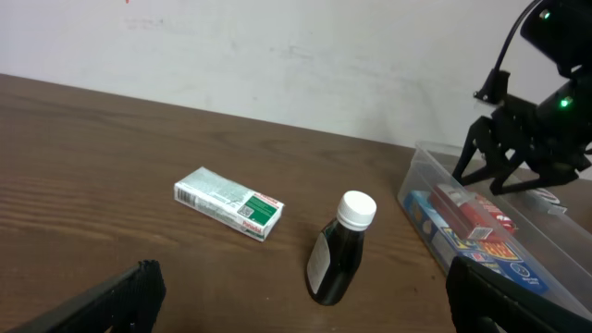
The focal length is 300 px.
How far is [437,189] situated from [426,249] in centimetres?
8.1

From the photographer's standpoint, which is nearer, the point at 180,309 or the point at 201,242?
the point at 180,309

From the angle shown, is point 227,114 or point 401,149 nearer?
point 227,114

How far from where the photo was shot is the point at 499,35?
0.565 meters

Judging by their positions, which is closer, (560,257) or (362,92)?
(560,257)

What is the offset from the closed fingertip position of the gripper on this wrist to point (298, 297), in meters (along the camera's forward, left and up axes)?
(0.195, -0.001, -0.093)

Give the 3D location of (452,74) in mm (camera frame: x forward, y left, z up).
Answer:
(599, -311, 186)

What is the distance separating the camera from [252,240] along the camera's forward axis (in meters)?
0.337

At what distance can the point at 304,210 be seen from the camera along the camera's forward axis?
1.333ft

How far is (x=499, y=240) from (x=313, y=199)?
22.6cm

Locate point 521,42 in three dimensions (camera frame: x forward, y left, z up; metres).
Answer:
(0.575, -0.432, 0.242)

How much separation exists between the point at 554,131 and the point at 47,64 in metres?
0.741

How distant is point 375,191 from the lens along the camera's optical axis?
0.492 meters

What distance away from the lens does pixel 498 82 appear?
34.8cm

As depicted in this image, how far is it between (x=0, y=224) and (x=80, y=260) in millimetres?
89

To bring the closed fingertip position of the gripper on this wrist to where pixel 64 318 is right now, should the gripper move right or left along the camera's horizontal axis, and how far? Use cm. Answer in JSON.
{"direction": "left", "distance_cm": 4.5}

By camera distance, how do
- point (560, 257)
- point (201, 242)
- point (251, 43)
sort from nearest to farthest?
point (201, 242) → point (560, 257) → point (251, 43)

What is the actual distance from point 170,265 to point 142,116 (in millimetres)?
328

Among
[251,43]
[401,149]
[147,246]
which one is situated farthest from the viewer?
[401,149]

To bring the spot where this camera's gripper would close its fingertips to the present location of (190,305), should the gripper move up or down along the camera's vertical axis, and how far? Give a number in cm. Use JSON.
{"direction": "down", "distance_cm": 8.6}

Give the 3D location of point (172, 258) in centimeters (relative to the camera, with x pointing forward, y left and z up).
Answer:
(29.3, 12.3, -9.0)

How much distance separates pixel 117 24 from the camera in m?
0.495

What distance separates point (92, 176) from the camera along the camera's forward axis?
363mm

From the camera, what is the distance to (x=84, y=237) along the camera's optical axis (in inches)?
11.37

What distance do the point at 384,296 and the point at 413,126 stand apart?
0.440 meters

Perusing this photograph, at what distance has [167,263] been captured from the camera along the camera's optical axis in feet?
0.941

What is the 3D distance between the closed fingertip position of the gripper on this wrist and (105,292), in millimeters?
51
